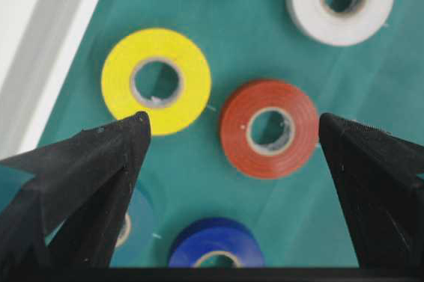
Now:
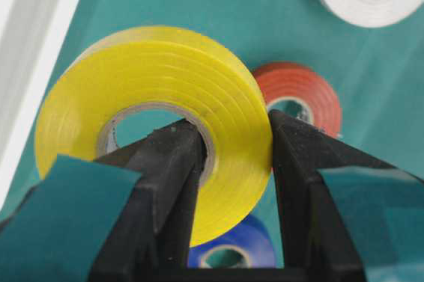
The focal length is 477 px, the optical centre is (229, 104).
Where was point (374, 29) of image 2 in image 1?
[344, 48]
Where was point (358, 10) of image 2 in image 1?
[329, 30]
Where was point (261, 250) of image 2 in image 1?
[251, 255]
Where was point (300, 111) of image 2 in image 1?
[283, 121]
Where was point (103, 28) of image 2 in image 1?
[107, 49]
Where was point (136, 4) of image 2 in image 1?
[136, 29]
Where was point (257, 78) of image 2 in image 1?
[244, 91]
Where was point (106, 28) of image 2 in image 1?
[109, 49]
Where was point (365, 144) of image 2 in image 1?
hidden
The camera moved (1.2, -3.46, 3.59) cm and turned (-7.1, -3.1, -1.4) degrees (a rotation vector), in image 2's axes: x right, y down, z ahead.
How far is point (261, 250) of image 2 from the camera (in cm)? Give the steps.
In image 1: (251, 255)
Lens distortion: small
Corrected for the turn = (251, 255) rotated by (7.1, 3.1, 1.4) degrees = (273, 193)
Disparity in y = 193 - 250 = -57 px
Pixels from centre = 193 - 104 = 89 px
Depth = (focal length * move down - pixels from centre * move ahead) / disparity = (477 * (-3.46) - 89 * 3.59) / (-57) = (-1650.42 - 319.51) / (-57) = -1969.93 / (-57) = 34.6 cm
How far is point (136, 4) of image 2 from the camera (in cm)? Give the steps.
In image 1: (136, 29)
Lens distortion: small
Corrected for the turn = (136, 29) rotated by (7.1, 3.1, 1.4) degrees = (163, -34)
Disparity in y = -34 - 4 = -38 px
Pixels from centre = -34 - 104 = -138 px
Depth = (focal length * move down - pixels from centre * move ahead) / disparity = (477 * (-3.46) - (-138) * 3.59) / (-38) = (-1650.42 - (-495.42)) / (-38) = -1155 / (-38) = 30.4 cm
